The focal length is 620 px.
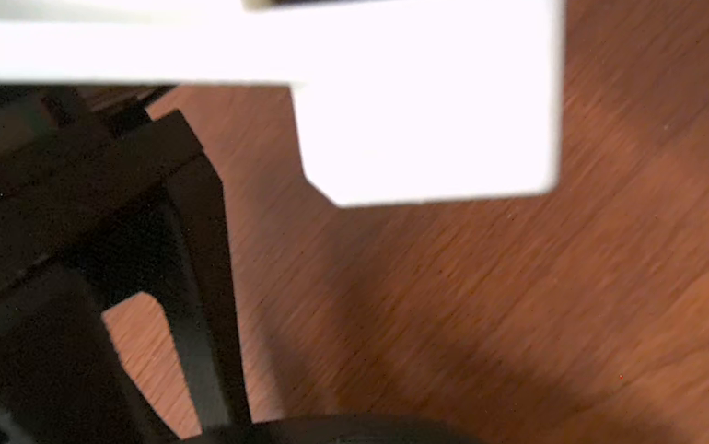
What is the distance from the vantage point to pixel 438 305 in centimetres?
15.5

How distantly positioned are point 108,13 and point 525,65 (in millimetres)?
46

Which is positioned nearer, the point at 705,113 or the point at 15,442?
the point at 15,442

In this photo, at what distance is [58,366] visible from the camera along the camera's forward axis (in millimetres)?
87

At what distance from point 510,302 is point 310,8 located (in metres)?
0.097

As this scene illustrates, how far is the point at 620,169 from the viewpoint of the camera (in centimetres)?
14.1

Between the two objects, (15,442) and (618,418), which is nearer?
(15,442)

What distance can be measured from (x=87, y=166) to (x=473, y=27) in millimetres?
66

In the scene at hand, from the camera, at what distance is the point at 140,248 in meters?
0.121

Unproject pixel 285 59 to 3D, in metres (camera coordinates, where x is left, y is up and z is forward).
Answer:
(0.007, 0.015, 0.067)

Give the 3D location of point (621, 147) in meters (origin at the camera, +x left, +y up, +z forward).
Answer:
(-0.062, 0.016, 0.142)

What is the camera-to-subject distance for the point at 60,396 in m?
0.087

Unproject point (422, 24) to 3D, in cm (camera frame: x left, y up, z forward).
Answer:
(-0.7, 1.8, 6.3)

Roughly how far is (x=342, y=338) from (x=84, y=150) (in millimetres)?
86

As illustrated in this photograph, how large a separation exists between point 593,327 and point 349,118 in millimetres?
90

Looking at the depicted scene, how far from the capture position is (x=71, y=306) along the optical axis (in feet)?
0.295

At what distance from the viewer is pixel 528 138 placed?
65 mm

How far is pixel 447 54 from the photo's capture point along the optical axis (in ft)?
0.208

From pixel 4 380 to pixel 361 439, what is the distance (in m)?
0.054

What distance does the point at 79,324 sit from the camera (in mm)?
91
